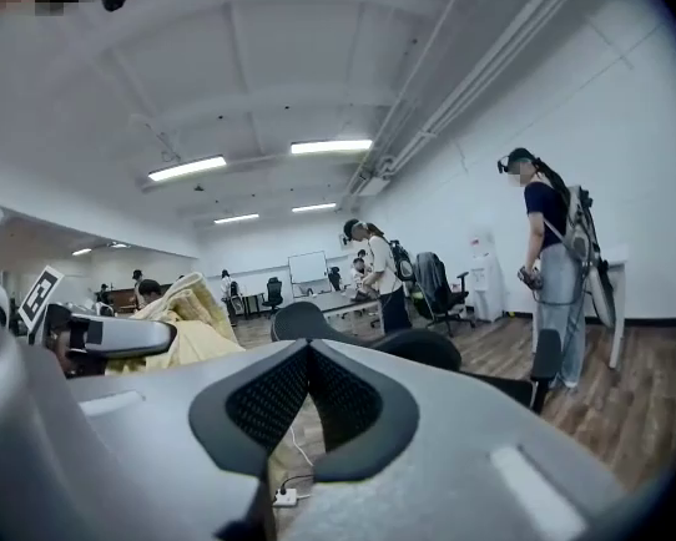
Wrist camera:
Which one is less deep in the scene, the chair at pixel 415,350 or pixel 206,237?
chair at pixel 415,350

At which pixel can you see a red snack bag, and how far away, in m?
Not in the image.

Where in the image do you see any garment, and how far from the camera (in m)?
188,313, 0.13 m

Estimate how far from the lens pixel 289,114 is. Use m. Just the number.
2.33

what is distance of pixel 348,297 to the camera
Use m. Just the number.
2.24

